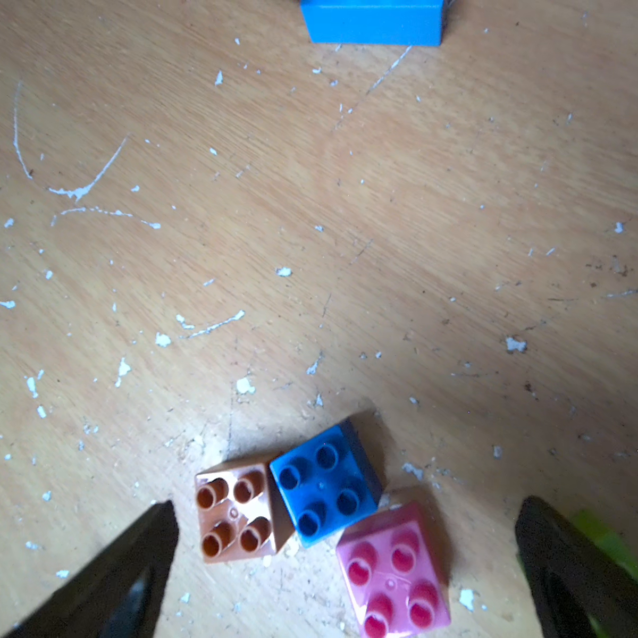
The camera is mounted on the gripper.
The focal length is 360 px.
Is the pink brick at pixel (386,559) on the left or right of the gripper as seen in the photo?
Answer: right
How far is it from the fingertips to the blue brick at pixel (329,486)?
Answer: 3.7 cm
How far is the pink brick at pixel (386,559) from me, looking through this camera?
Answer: 12.4 cm
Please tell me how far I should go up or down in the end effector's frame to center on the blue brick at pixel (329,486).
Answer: 2.3 cm down
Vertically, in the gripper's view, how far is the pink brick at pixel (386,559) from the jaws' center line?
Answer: 3.8 cm down
